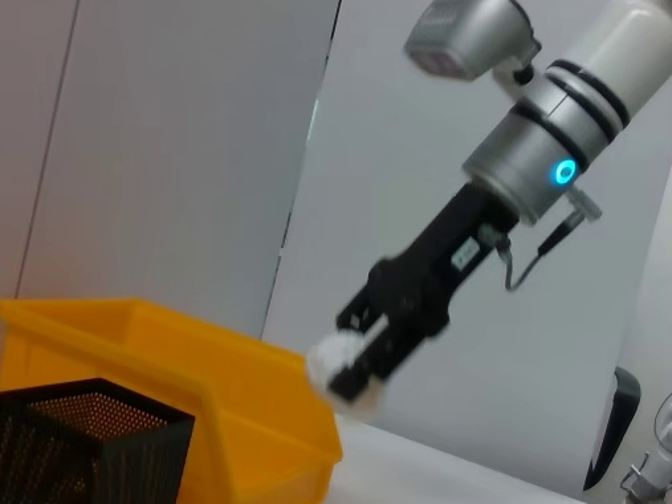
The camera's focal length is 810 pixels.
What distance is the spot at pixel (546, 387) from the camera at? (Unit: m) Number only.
0.877
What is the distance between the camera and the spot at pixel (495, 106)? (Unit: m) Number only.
0.892
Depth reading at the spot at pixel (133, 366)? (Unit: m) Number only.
0.503
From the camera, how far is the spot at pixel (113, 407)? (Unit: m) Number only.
0.466
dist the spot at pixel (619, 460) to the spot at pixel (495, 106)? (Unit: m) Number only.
1.884
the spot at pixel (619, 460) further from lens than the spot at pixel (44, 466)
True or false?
True.
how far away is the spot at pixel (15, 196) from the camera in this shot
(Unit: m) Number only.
0.572
